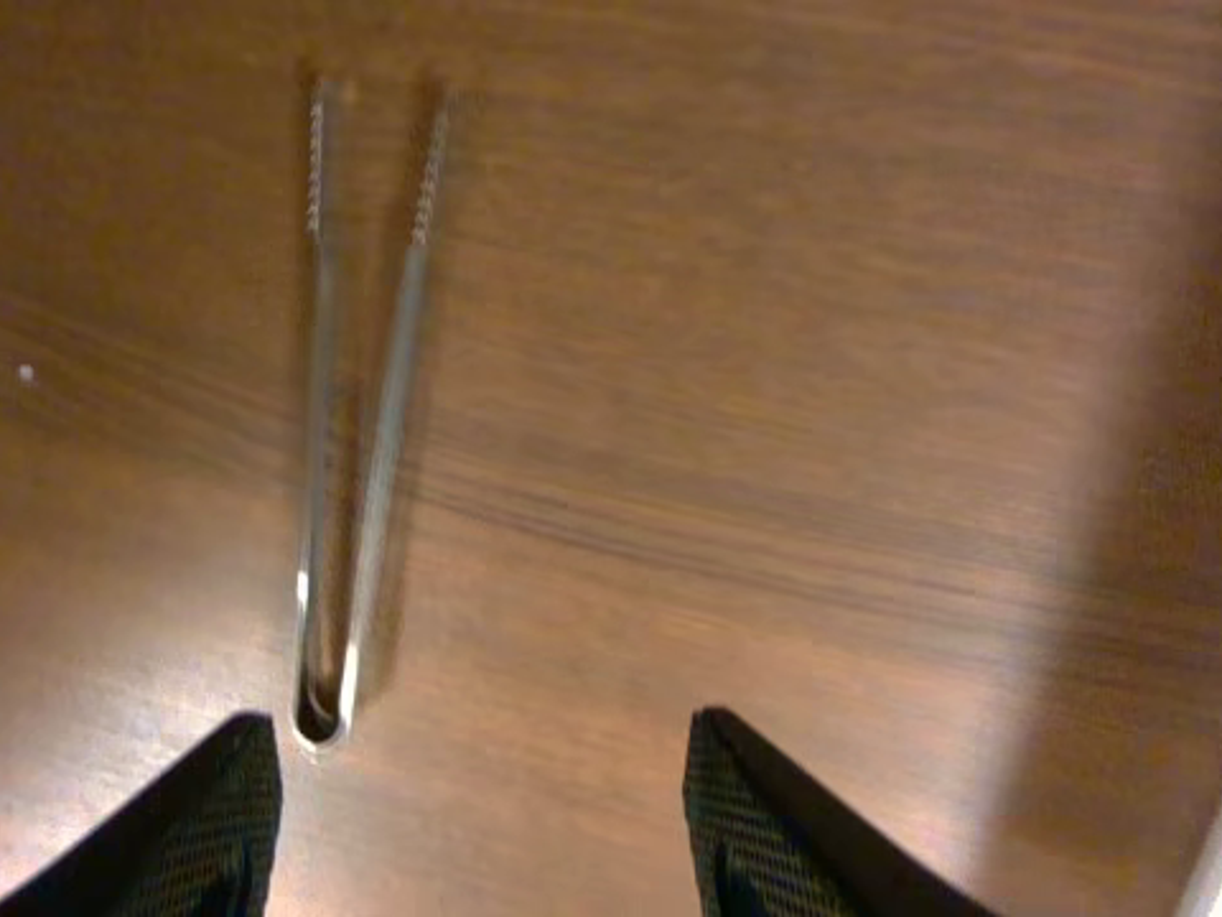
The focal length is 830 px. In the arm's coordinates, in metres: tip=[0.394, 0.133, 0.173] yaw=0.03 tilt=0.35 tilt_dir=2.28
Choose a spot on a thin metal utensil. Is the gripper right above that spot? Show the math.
Thin metal utensil: at (319, 722)
Going straight down, the gripper lands at: (615, 464)
Gap right in the picture ≈ -0.108 m
Gap up in the picture ≈ -0.106 m
Picture right, in the arm's axes = (cos(yaw), sin(yaw)) = (cos(0.03), sin(0.03)) = (1.000, 0.030)
Picture up, in the arm's axes = (-sin(yaw), cos(yaw)) = (-0.030, 1.000)
Move = gap right × picture right + gap up × picture up = -0.108 × (1.000, 0.030) + (-0.106) × (-0.030, 1.000) = (-0.105, -0.109) m
Target = tip + move = (0.394, 0.133) + (-0.105, -0.109) = (0.289, 0.024) m
Distance to move = √((-0.105)² + (-0.109)²) = 0.151 m
Lined up (within 0.02 m)? 0.151 ≥ 0.02, so no
